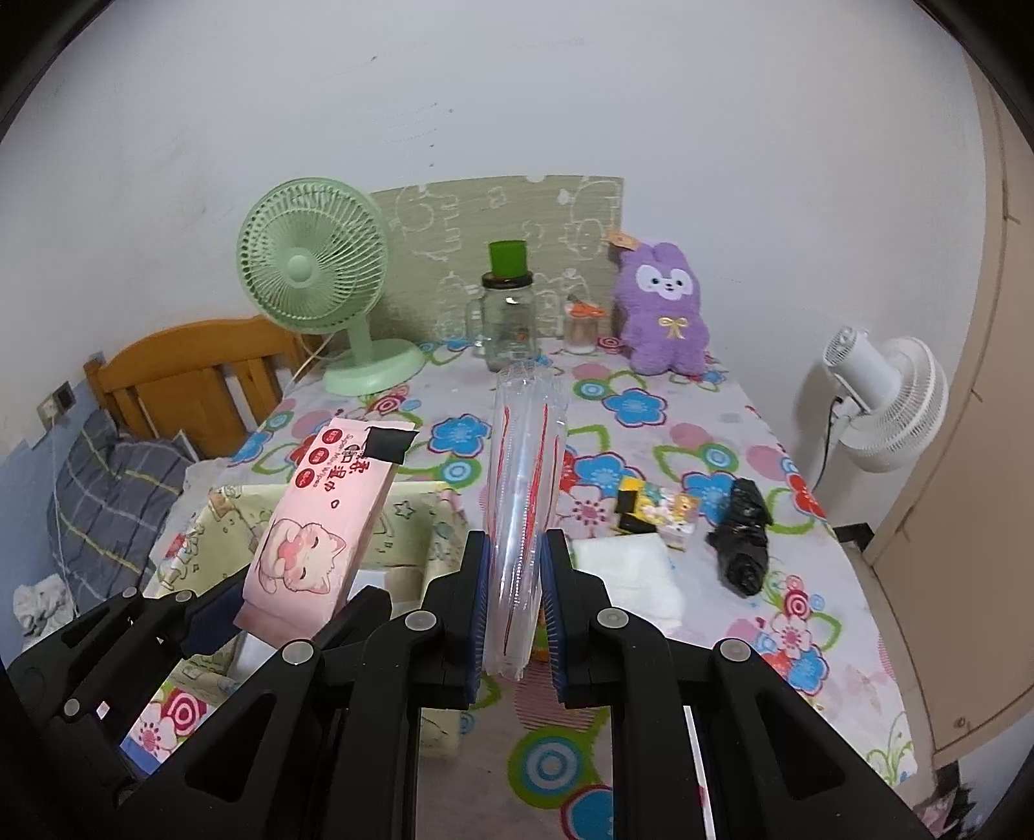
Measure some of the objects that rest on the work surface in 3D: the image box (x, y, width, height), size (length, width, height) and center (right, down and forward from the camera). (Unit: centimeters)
- black plastic bag roll: [706, 478, 66, 118], [8.9, 5.3, 4.2], [18.0, 9.7, 27.6] cm

